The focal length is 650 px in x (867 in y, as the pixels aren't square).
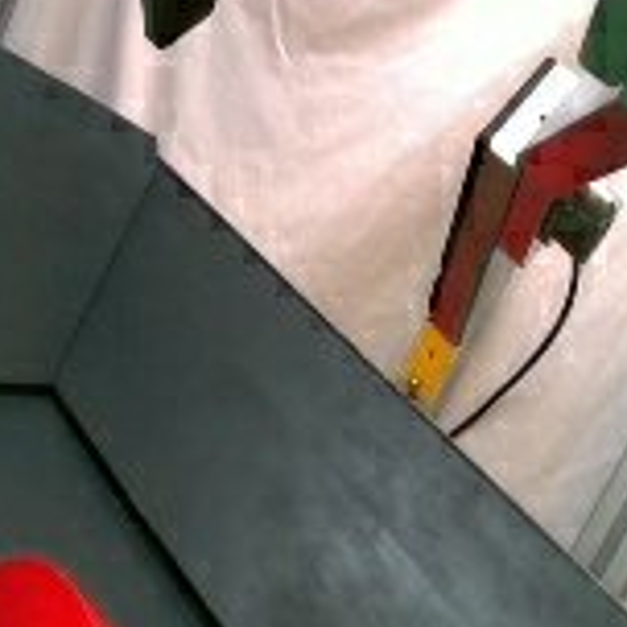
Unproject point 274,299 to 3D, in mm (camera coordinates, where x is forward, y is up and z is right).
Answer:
(570, 10, -35)

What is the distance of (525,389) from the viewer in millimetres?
583

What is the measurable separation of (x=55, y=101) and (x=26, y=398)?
0.635 ft

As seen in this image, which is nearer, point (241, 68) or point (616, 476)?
point (616, 476)

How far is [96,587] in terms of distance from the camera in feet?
1.287

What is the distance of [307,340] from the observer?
550 millimetres

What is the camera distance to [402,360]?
63.2 cm

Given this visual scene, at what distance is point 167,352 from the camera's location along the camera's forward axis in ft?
1.745

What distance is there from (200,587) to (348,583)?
10.0cm

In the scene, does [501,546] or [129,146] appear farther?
[129,146]

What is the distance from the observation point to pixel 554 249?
0.592 meters

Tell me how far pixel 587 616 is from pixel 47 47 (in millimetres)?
842

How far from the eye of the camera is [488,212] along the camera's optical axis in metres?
0.118

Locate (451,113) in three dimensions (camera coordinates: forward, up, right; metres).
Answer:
(0.626, 0.145, 0.132)

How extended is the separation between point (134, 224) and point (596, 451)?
1.423 ft

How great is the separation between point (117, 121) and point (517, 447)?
0.431 m

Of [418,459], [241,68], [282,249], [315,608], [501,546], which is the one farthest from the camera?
[241,68]

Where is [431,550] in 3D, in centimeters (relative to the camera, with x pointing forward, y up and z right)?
(46.3, -12.3, 8.1)

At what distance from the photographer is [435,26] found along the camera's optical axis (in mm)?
666

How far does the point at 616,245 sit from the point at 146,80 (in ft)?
1.865

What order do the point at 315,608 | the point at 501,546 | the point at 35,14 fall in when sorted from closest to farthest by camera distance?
the point at 315,608, the point at 501,546, the point at 35,14

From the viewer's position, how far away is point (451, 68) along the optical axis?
0.641 m
